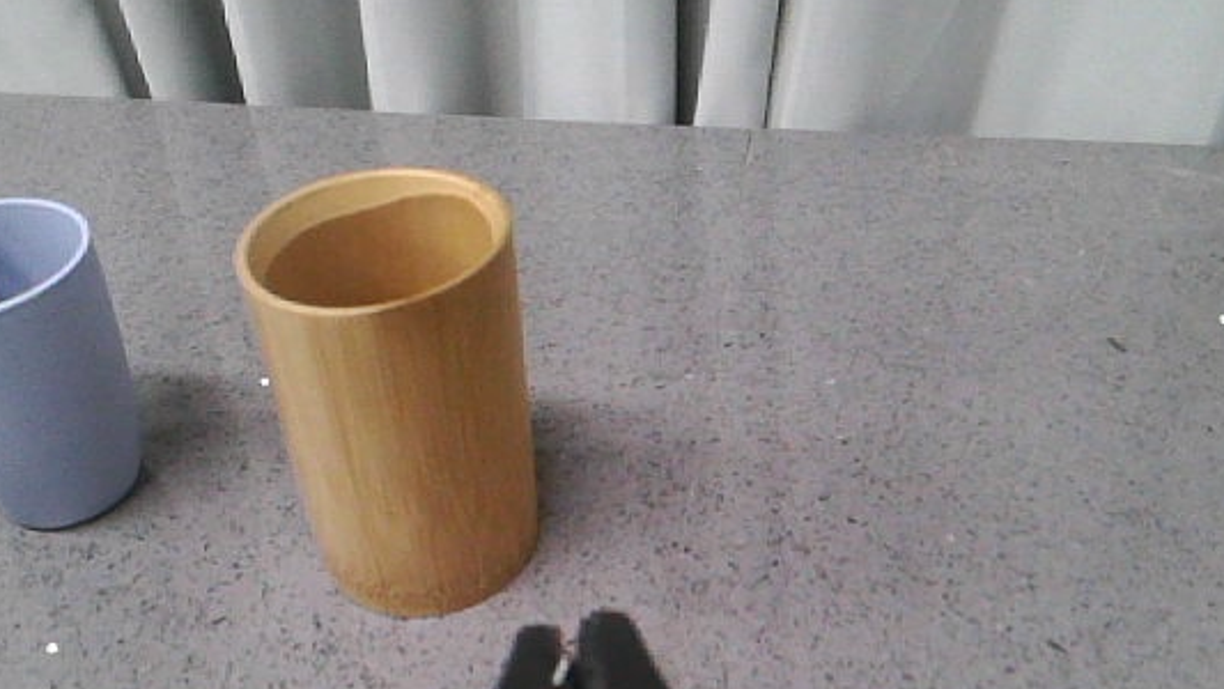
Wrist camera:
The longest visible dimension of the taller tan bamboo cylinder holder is 14.6 centimetres.
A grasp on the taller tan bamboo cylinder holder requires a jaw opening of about 7.6 centimetres.
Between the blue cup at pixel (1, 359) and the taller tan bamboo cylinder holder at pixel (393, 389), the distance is 13.7 centimetres.
